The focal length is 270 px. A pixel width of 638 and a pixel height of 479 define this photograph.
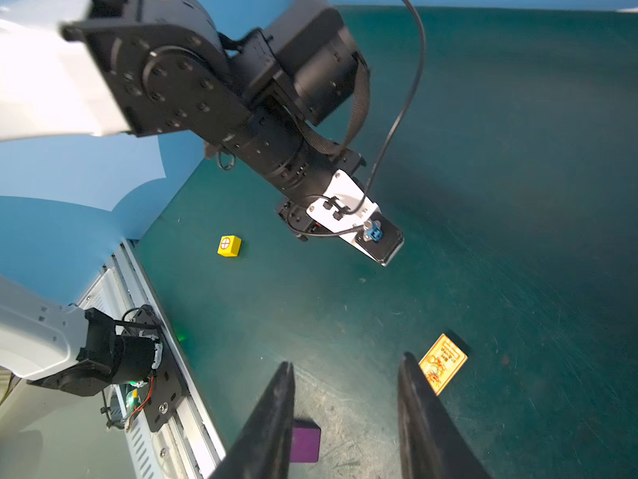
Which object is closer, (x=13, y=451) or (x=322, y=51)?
(x=322, y=51)

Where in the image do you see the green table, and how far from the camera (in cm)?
[531, 207], 28.9 cm

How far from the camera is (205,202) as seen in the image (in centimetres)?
58.1

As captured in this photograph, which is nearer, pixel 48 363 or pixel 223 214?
pixel 48 363

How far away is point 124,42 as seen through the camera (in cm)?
12.9

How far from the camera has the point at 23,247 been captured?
56.7 cm

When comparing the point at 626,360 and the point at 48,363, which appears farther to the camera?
the point at 48,363

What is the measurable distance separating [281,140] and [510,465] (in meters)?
0.319

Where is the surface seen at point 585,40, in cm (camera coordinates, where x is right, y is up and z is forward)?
(35.1, 24.4, 31.8)

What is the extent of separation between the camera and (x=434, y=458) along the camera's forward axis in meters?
0.065

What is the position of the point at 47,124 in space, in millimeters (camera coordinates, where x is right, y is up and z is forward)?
(-142, 57, 147)

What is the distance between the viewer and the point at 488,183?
0.319m

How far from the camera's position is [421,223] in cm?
34.3

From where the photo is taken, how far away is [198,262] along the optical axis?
52.5 cm

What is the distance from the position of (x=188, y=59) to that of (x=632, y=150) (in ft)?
1.366

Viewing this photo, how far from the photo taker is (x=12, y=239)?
0.551m

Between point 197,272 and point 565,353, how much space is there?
0.525m

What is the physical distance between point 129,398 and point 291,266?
335 mm
